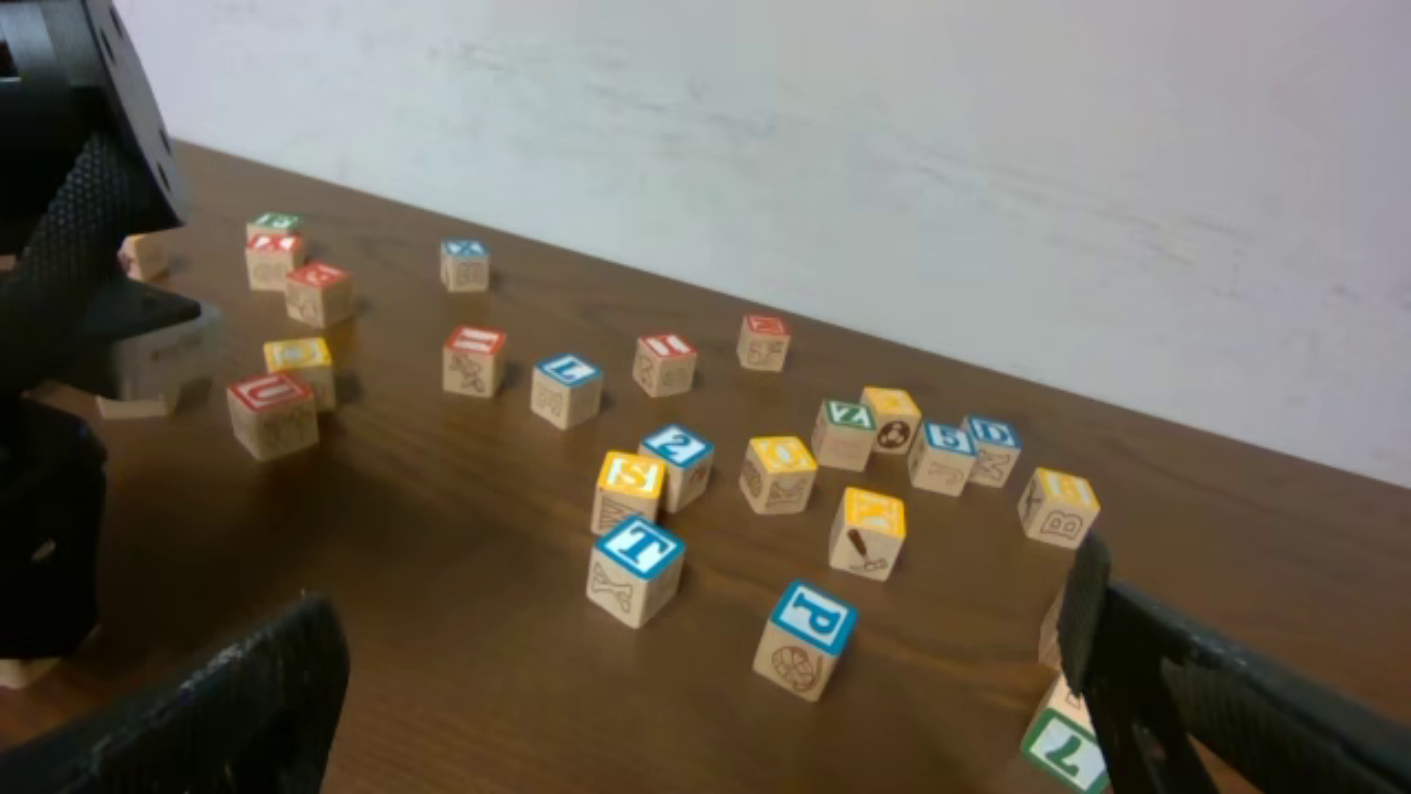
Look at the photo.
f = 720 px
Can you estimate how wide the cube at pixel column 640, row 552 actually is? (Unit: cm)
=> About 4.1 centimetres
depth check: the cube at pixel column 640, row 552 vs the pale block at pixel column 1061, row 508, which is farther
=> The pale block
